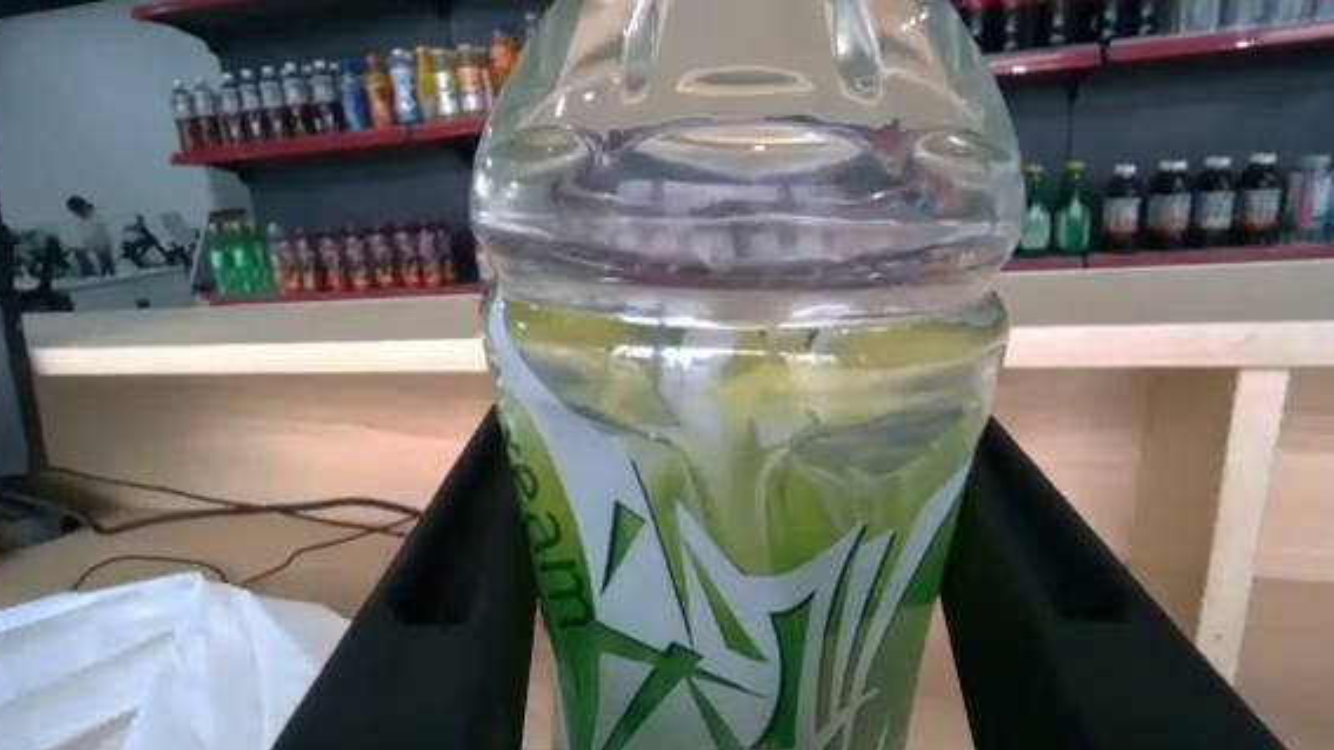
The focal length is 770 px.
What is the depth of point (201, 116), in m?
1.917
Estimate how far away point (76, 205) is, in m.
2.505
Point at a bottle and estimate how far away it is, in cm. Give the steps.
Pixel: (1121, 196)
Endpoints: (1119, 251), (1125, 164)
Size in pixels = sqrt((1125 - 1119)^2 + (251 - 164)^2) = 87 px
Physical size: about 19.8 cm
Depth = focal length * physical size / size in pixels = 770 * 19.8 / 87 = 175.2 cm
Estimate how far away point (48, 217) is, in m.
2.537
